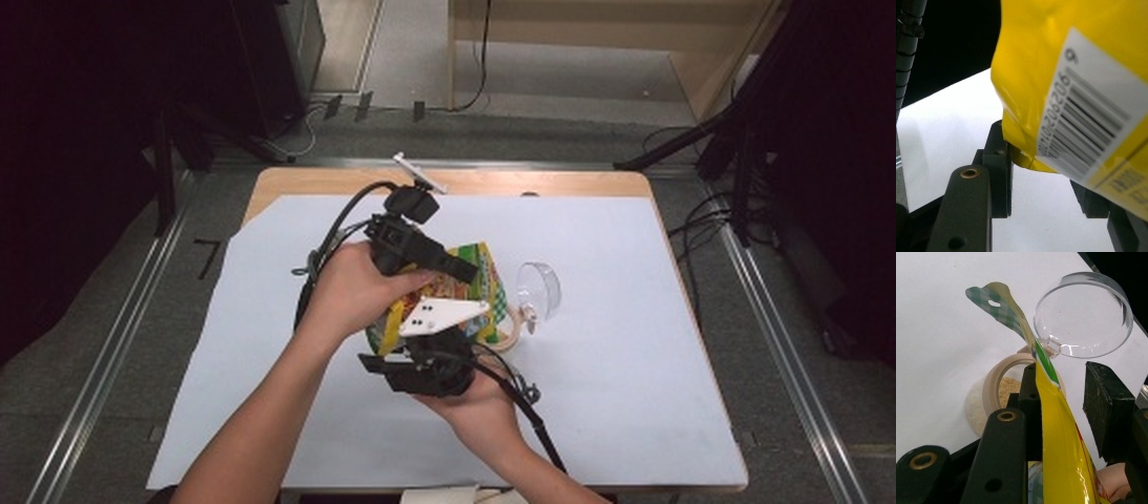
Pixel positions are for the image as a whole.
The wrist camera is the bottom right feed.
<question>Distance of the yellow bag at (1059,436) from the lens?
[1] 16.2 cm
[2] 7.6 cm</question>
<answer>2</answer>
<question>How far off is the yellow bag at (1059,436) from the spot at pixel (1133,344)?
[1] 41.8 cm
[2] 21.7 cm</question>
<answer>1</answer>
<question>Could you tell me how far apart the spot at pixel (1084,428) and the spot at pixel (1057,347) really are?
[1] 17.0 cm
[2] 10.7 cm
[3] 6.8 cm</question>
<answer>1</answer>
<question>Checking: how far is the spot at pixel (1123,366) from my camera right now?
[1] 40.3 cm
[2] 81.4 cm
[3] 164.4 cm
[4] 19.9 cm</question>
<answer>1</answer>
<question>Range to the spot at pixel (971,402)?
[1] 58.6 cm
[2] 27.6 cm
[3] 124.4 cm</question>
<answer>2</answer>
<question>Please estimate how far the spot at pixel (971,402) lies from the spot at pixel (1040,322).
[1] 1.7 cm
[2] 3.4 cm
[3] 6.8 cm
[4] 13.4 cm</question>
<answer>4</answer>
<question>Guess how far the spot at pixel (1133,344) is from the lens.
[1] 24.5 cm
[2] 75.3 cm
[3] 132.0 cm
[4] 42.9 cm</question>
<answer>4</answer>
